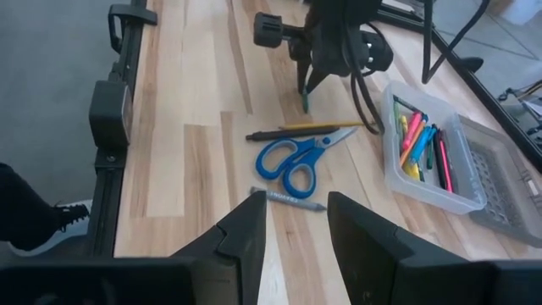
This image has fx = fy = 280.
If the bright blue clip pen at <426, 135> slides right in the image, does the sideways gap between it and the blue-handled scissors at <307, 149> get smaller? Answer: no
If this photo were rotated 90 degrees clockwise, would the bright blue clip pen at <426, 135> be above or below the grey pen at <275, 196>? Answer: below
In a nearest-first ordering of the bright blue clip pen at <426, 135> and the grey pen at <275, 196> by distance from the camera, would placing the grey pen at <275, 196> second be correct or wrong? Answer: wrong
